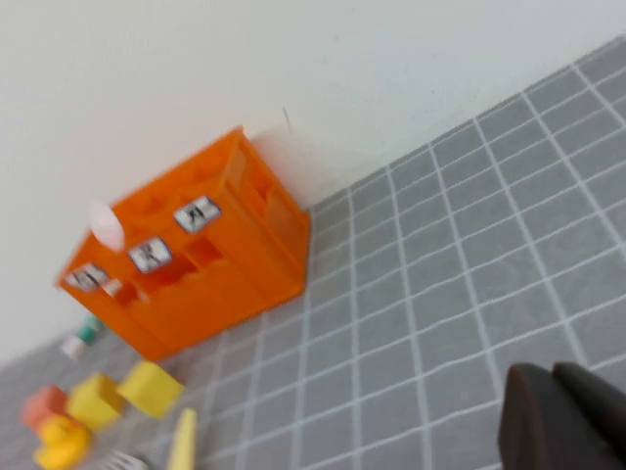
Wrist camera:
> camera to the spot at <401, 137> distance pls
Around 24.6 inches.
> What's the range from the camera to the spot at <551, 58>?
Around 22.6 inches.
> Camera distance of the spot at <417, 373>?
Around 16.2 inches.
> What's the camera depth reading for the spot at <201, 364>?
Around 22.4 inches.
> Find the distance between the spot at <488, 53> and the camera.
Around 22.5 inches.
